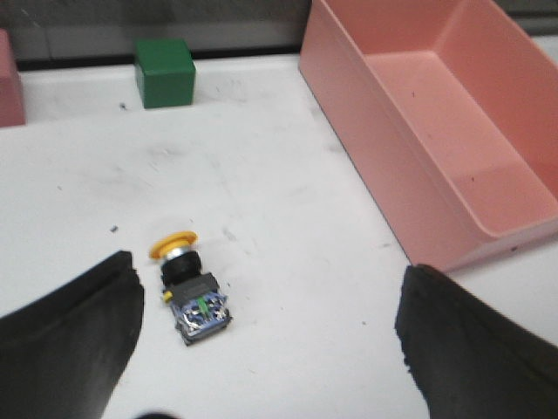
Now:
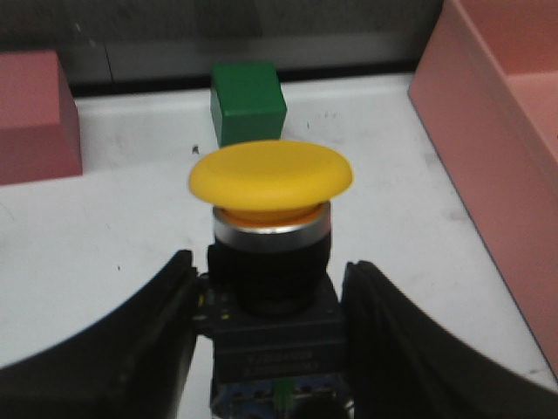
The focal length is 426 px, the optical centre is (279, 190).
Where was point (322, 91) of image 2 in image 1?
[228, 65]
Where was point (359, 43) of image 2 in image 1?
[252, 24]
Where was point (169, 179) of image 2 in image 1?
[101, 128]
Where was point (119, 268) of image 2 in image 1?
[60, 188]
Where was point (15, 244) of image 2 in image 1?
out of view
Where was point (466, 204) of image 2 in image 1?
[340, 140]
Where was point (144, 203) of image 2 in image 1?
[81, 145]
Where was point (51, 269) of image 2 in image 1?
[5, 191]
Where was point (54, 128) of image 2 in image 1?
[4, 78]
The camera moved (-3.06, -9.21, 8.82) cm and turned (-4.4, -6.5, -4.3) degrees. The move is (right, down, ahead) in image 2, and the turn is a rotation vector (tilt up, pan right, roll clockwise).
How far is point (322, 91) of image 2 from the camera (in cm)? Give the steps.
Same point in image 1: (228, 65)
Lens distortion: small
Corrected for the turn = (228, 65) rotated by (4.4, 6.5, 4.3) degrees = (287, 28)
Parallax in y = 28 - 91 = -63 px
Pixels from centre = 28 - 190 = -162 px
Depth = (focal length * move down - pixels from centre * move ahead) / parallax = (426 * (-9.21) - (-162) * 8.82) / (-63) = (-3923.46 - (-1428.84)) / (-63) = -2494.62 / (-63) = 39.6 cm
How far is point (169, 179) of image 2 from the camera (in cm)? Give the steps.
Same point in image 1: (101, 128)
Lens distortion: small
Corrected for the turn = (101, 128) rotated by (4.4, 6.5, 4.3) degrees = (159, 86)
Parallax in y = 86 - 179 = -93 px
Pixels from centre = 86 - 190 = -104 px
Depth = (focal length * move down - pixels from centre * move ahead) / parallax = (426 * (-9.21) - (-104) * 8.82) / (-93) = (-3923.46 - (-917.28)) / (-93) = -3006.18 / (-93) = 32.3 cm
